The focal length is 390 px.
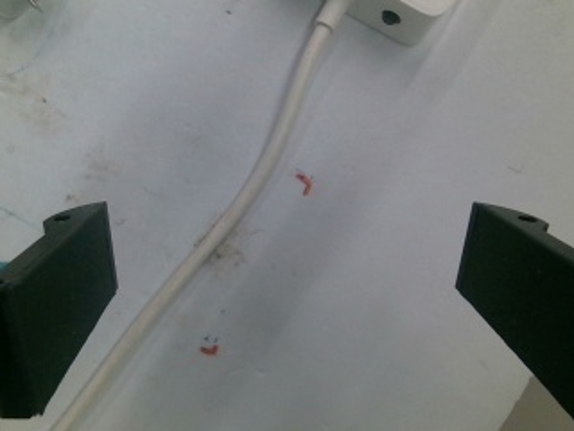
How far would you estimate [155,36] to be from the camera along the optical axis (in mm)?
191

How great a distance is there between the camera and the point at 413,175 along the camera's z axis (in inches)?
7.76

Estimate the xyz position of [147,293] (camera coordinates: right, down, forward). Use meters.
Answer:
(-0.071, 0.040, 0.193)

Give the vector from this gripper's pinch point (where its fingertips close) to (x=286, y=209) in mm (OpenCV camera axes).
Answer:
(0, -11, 81)

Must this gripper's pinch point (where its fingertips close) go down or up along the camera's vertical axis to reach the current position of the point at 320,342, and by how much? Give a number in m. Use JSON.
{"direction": "down", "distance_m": 0.056}

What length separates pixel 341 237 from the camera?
196mm

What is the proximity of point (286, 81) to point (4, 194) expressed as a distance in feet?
0.51

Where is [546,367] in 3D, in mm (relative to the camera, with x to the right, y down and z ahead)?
(51, 30, 82)

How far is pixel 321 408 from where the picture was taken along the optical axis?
0.20 m

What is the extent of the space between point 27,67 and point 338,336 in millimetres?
210

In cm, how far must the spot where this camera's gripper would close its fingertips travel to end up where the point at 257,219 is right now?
8.2

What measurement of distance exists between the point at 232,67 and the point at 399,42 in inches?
3.25

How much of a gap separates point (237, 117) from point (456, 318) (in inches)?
5.79

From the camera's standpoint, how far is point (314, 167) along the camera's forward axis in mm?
195

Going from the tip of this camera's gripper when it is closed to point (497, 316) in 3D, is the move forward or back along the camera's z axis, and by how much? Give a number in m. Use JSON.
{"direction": "back", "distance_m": 0.019}

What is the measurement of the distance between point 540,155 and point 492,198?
3.1 cm

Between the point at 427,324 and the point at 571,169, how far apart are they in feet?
0.33

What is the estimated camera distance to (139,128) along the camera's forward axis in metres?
0.19

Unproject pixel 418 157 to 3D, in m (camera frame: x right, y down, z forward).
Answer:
(0.064, -0.029, 0.197)

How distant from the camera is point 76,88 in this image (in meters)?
0.19

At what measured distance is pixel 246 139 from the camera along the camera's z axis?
0.635 ft

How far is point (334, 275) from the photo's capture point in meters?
0.20
